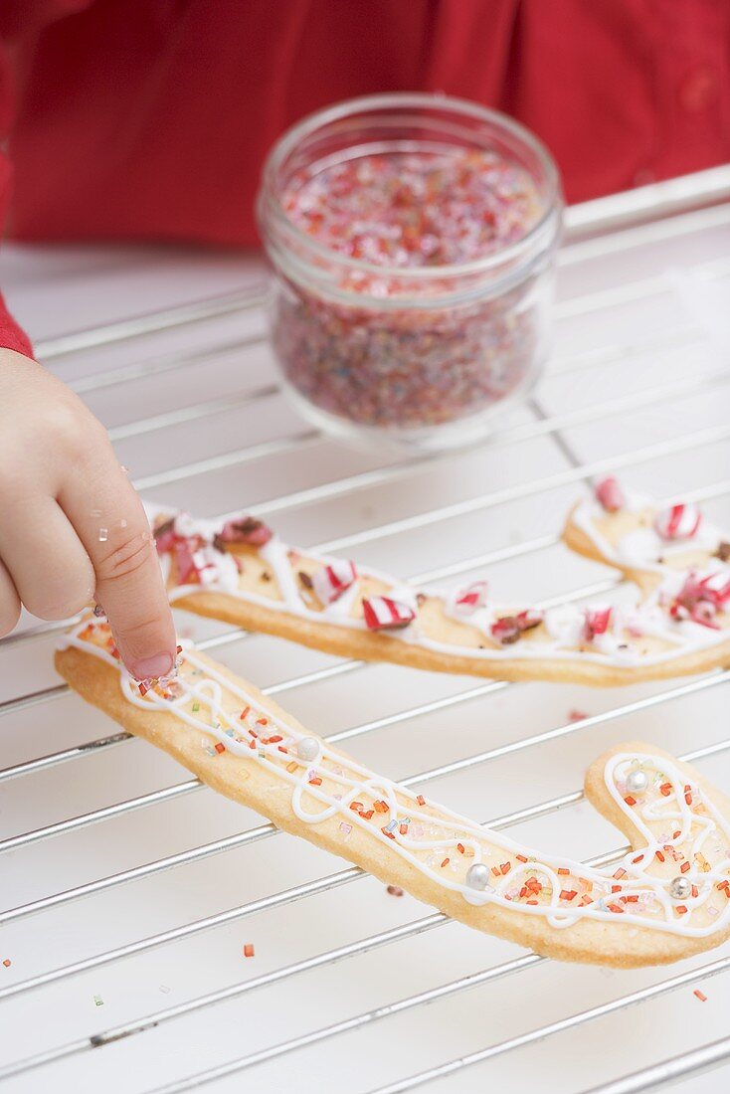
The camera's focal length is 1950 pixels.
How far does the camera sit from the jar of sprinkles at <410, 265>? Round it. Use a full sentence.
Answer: The camera sees the jar of sprinkles at <410, 265> at a depth of 0.48m.
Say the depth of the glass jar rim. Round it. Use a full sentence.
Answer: The picture puts the glass jar rim at a depth of 0.51m.
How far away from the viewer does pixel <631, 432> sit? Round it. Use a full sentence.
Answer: The distance from the camera to pixel <631, 432> is 0.51m.
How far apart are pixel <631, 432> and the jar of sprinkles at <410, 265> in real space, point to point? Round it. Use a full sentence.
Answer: As the crow flies, pixel <631, 432> to the jar of sprinkles at <410, 265> is 0.07m.
